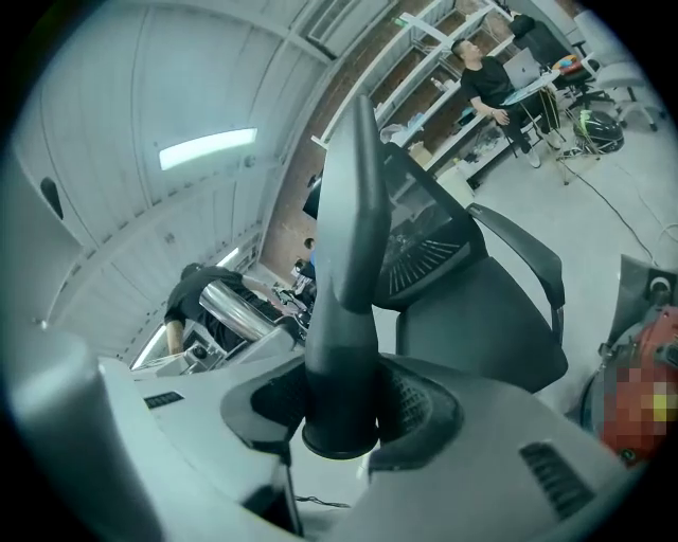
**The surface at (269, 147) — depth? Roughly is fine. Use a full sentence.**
From the lens, the surface at (269, 147) is about 2.4 m away.

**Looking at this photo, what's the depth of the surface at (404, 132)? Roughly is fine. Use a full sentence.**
Seen from the camera, the surface at (404, 132) lies at a depth of 1.5 m.

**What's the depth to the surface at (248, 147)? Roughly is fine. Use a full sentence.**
Seen from the camera, the surface at (248, 147) lies at a depth of 2.0 m.

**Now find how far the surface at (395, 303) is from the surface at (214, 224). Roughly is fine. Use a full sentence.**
In the real scene, the surface at (214, 224) and the surface at (395, 303) are separated by 3.6 m, point to point.

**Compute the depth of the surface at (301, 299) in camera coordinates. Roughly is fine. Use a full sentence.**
From the viewpoint of this photo, the surface at (301, 299) is 4.0 m away.

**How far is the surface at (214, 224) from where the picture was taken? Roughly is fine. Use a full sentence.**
Looking through the camera, the surface at (214, 224) is about 2.7 m away.

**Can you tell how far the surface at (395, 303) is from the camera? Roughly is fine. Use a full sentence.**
The surface at (395, 303) appears at a camera distance of 0.7 m.

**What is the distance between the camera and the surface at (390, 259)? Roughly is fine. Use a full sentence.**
The range from the camera to the surface at (390, 259) is 0.6 m.

